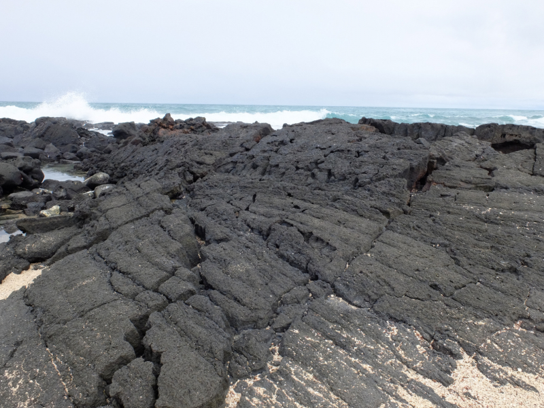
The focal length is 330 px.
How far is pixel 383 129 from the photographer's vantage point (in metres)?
10.5

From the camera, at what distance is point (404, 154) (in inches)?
286

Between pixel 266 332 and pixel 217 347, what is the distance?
2.03ft

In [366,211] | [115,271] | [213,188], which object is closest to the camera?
[115,271]

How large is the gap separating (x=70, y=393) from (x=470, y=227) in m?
5.68

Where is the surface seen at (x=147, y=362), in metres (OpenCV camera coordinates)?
(-1.26, 1.61, 3.37)

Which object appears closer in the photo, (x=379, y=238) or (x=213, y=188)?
(x=379, y=238)

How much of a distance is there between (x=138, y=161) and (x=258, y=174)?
21.4ft

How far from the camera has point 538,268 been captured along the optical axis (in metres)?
4.47

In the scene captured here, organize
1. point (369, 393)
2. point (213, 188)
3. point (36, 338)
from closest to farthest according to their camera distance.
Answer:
1. point (369, 393)
2. point (36, 338)
3. point (213, 188)

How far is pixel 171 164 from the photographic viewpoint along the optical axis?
10.2 meters

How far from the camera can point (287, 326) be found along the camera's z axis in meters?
3.99

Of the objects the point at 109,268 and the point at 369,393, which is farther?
the point at 109,268

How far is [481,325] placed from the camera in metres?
3.84

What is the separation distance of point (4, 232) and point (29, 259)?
3.69m

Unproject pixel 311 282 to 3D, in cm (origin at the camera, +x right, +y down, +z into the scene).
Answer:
(54, 109, 464)

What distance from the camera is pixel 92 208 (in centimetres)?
712

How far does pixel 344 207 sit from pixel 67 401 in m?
4.85

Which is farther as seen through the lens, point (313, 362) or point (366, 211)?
point (366, 211)

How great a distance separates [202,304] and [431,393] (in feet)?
8.60

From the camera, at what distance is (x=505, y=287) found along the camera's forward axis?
4273 mm

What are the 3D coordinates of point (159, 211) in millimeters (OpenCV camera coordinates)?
(-2293, 159, 6785)

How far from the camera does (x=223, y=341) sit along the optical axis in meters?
3.65
